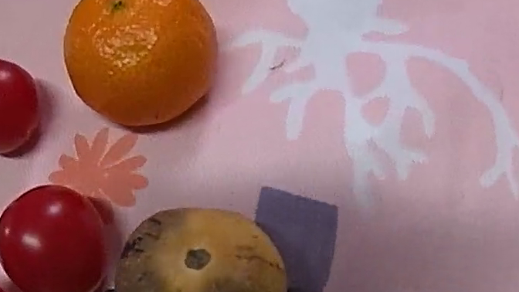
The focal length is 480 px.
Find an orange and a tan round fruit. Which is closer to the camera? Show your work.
Orange: at (140, 35), depth ≈ 12.3 cm
Tan round fruit: at (200, 276), depth ≈ 10.2 cm
Comparison: 10.2 < 12.3
Closer: tan round fruit
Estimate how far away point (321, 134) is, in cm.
14.3
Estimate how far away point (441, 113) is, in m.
0.14
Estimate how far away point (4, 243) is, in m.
0.12
